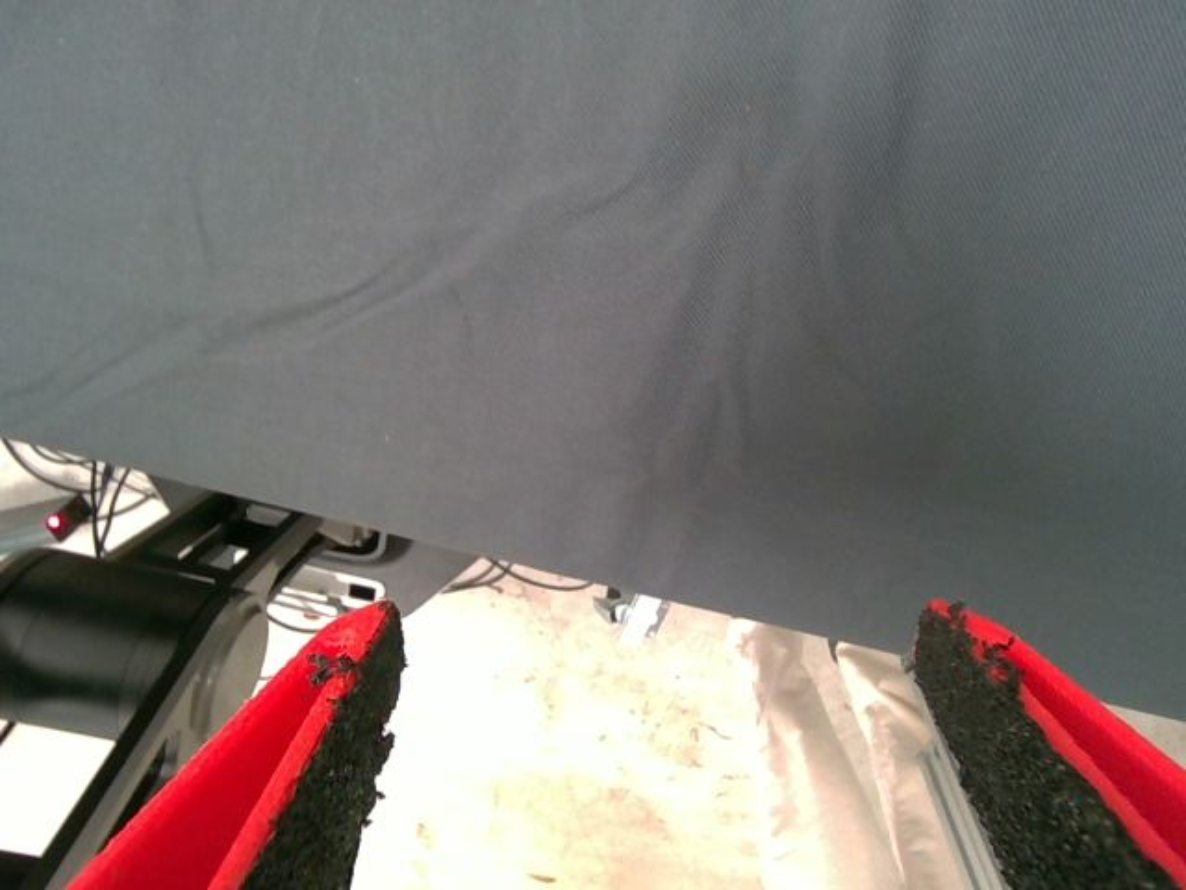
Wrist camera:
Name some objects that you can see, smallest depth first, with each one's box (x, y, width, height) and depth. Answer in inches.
dark gray cloth: [0, 0, 1186, 714], 8.1 in
black metal cylinder: [0, 551, 215, 187], 19.1 in

